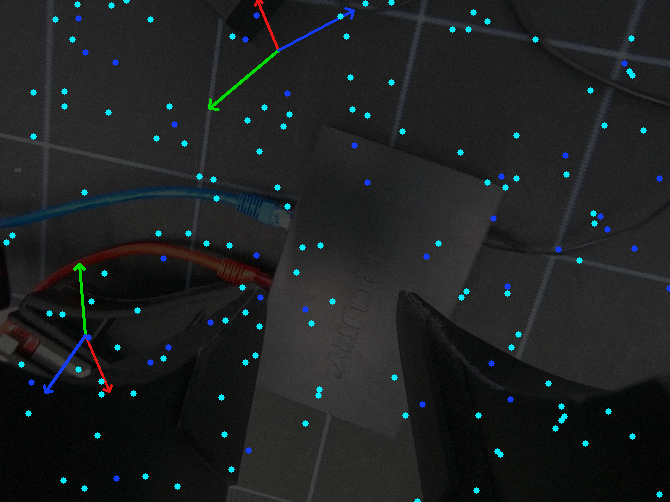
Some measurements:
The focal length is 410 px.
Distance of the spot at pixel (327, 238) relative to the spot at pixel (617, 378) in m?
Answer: 0.194
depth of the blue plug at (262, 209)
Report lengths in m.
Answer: 0.231
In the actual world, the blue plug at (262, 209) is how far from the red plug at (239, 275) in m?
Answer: 0.043
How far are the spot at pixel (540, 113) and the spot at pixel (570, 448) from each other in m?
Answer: 0.213
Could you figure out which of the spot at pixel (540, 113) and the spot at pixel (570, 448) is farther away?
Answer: spot at pixel (540, 113)
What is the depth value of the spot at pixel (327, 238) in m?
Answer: 0.221
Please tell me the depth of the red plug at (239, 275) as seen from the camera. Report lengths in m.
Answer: 0.243
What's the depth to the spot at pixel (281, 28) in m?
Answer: 0.224
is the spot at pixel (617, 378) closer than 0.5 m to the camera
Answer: Yes.
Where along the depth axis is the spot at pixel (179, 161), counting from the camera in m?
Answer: 0.248
